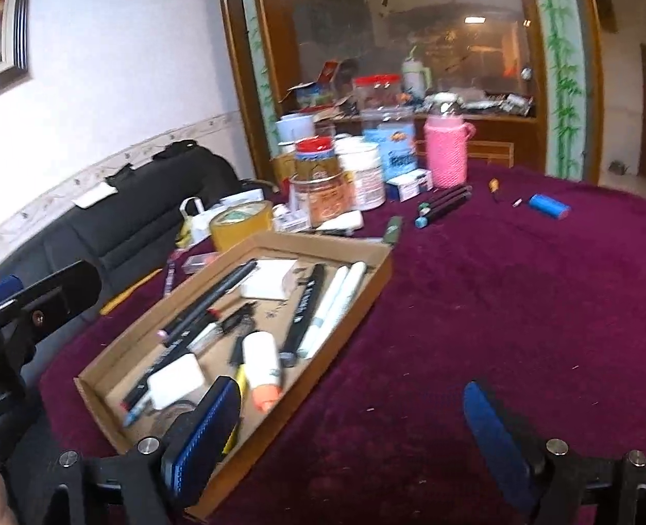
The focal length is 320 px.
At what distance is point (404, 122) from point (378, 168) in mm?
120

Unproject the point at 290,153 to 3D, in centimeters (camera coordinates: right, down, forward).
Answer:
(-5.9, -19.1, 53.1)

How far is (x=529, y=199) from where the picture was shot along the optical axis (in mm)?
490

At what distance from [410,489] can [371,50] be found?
167.3cm

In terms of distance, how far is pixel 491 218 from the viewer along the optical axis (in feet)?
1.46

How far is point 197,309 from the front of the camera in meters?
0.33

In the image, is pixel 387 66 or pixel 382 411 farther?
pixel 387 66

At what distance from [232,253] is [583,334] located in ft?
1.39

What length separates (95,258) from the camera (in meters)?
1.00

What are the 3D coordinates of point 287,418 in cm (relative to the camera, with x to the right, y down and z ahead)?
(-2.7, 11.1, 20.7)

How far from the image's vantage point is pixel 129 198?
3.812 feet

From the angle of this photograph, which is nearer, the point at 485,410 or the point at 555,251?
the point at 485,410

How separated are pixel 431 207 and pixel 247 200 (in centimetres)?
92.7

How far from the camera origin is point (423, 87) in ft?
4.15

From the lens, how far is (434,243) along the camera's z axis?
1.328ft

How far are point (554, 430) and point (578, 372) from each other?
65mm

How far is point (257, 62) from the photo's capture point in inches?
60.56

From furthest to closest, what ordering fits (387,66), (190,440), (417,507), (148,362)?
(387,66) → (148,362) → (417,507) → (190,440)

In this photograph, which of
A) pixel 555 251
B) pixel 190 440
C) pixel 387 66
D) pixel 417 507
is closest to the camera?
pixel 190 440

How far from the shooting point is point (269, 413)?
182 millimetres

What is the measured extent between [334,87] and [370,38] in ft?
1.06

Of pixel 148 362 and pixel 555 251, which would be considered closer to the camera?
pixel 148 362

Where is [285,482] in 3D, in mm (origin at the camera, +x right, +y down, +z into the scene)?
(-28, 143, 171)
